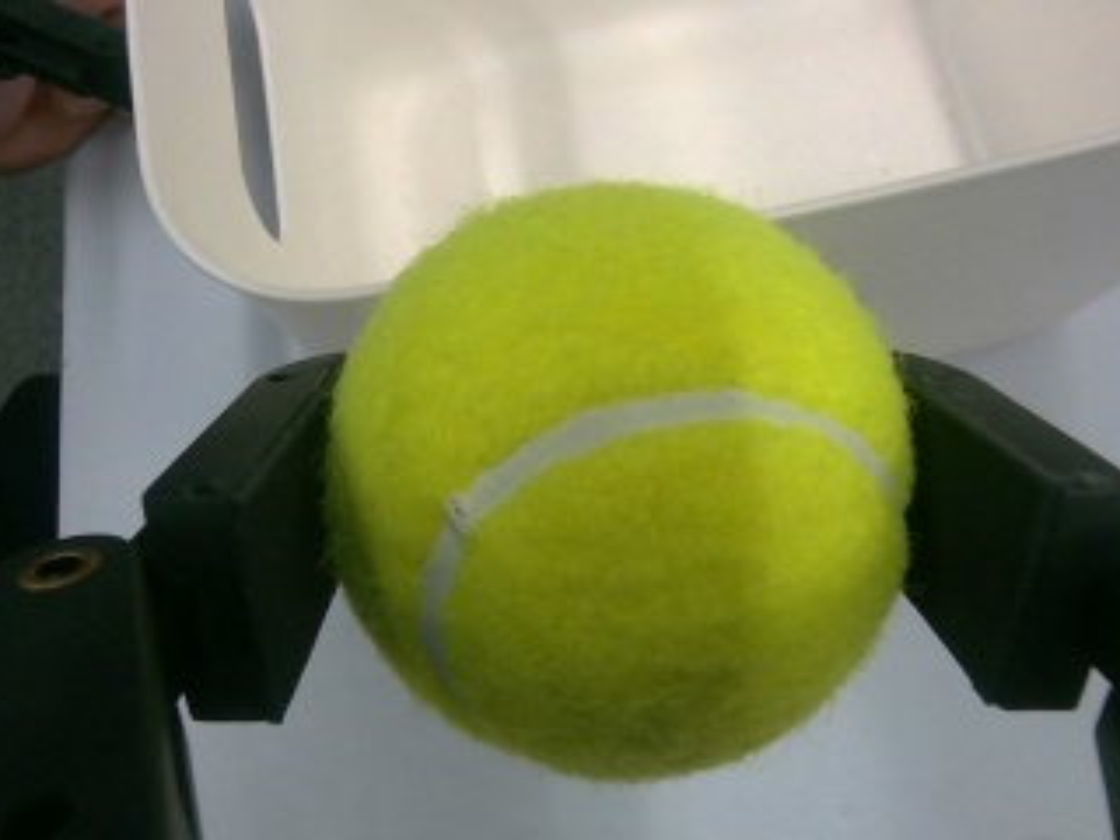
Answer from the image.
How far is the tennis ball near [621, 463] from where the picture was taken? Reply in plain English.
7.0 centimeters.
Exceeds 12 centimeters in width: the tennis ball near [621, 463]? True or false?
False
